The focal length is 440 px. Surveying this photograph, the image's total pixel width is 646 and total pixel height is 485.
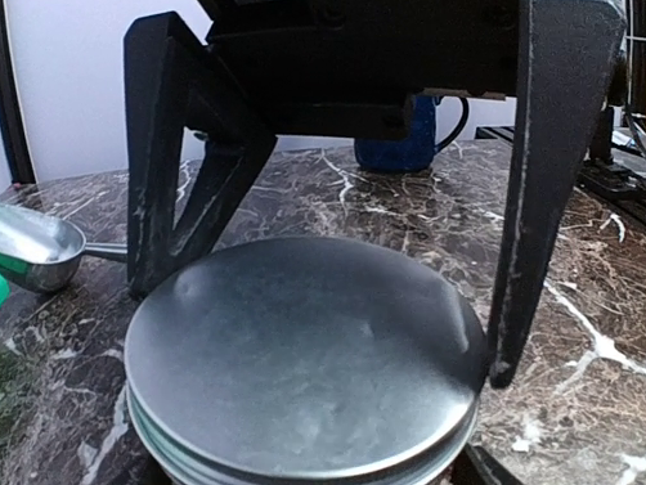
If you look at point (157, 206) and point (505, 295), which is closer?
point (505, 295)

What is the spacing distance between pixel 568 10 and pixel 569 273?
0.677 ft

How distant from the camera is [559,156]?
0.229 ft

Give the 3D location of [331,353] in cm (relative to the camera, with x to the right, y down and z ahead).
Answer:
(0.2, 2.2, 8.6)

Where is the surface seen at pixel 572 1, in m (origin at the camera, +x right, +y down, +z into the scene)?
(0.048, -0.046, 0.067)

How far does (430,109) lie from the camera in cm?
41.1

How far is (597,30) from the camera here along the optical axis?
0.065 m

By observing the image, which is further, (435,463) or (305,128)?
(305,128)

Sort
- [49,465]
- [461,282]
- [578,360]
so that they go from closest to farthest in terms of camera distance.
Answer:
[49,465], [578,360], [461,282]

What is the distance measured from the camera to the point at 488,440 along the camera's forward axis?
0.141 metres

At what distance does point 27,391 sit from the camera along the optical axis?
0.171 meters

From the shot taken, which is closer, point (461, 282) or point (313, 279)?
point (313, 279)

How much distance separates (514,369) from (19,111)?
0.767 metres

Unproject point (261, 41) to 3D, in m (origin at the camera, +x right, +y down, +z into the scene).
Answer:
(-0.018, -0.060, 0.122)

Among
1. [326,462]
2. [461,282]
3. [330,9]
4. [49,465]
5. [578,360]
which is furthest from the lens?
[461,282]

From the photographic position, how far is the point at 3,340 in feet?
0.683

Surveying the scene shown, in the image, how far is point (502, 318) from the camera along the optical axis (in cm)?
7.5

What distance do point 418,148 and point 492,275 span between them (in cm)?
20.9

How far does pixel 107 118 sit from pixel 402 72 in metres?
0.613

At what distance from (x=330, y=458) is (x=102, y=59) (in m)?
0.673

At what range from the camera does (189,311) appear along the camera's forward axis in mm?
98

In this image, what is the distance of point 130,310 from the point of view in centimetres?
23.4

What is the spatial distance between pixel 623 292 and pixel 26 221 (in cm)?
38.2
